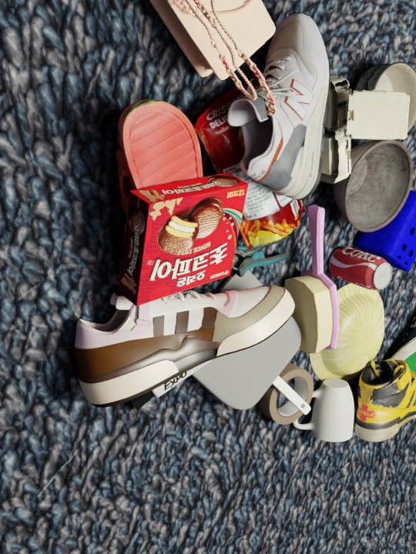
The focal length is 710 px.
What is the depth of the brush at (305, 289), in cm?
105.3
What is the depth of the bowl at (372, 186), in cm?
108.8
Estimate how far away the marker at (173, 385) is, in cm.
94.3
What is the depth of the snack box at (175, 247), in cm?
85.6
